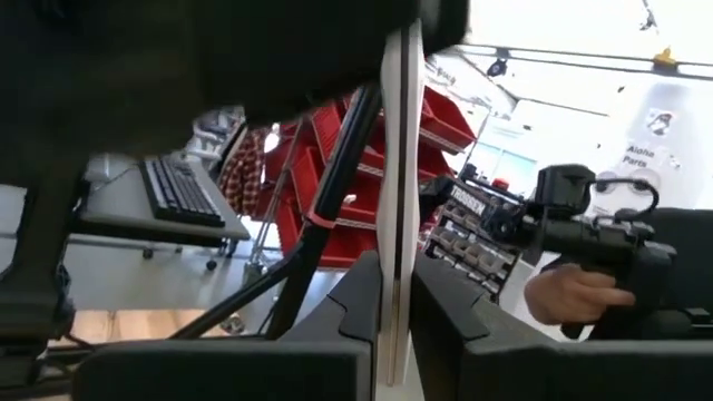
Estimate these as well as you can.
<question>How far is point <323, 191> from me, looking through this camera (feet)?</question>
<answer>2.1 ft</answer>
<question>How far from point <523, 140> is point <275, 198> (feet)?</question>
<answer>9.4 ft</answer>
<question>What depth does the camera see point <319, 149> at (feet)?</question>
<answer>7.6 ft</answer>
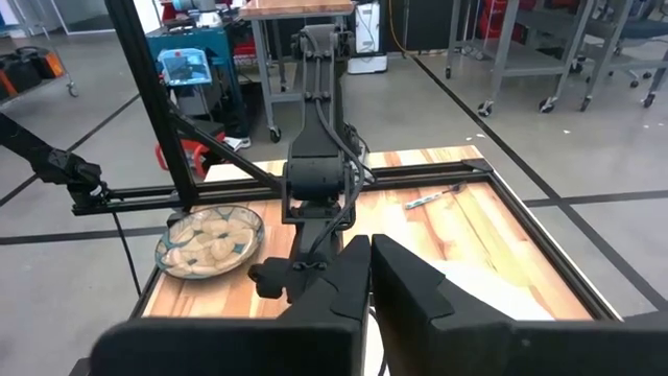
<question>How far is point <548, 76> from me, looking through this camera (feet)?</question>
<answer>12.3 ft</answer>
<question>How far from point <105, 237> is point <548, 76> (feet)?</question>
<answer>14.5 ft</answer>
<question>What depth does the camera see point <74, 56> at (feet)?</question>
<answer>17.7 ft</answer>
